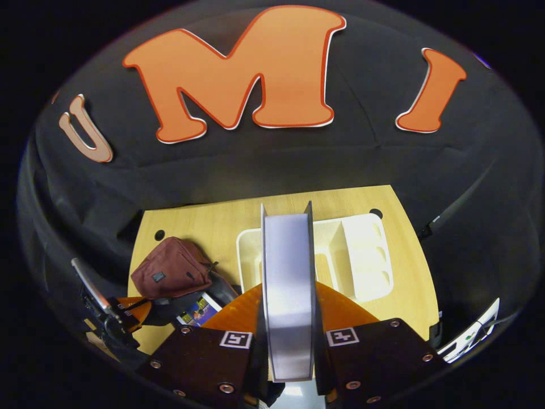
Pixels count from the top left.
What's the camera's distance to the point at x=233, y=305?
around 104mm
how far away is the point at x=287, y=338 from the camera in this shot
around 92mm
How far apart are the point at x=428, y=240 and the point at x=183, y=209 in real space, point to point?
around 1354mm
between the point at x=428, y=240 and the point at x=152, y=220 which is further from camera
the point at x=428, y=240
